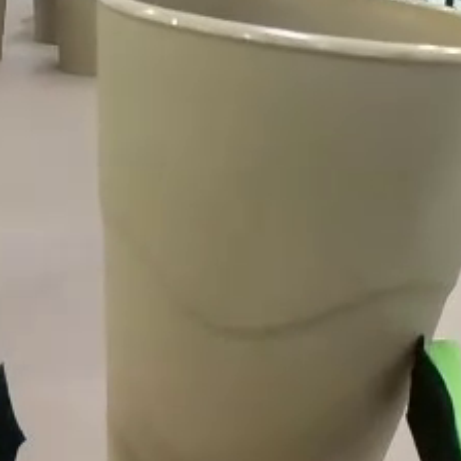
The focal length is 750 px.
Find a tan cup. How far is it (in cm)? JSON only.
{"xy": [301, 134], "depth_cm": 11.4}
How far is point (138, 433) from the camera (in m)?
0.157
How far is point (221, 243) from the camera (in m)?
0.126
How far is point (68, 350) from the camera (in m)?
0.297
